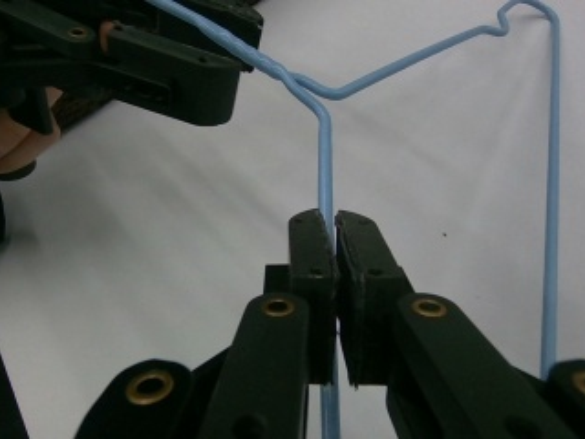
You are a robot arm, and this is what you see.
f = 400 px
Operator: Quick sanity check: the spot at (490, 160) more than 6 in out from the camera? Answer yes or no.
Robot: yes
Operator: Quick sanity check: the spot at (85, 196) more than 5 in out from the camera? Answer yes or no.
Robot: yes
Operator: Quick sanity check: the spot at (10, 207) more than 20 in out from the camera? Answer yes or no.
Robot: no
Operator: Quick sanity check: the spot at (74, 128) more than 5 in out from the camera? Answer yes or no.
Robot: yes
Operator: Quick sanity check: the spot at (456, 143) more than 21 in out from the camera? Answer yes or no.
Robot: no
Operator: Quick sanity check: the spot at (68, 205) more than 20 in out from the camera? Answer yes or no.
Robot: no
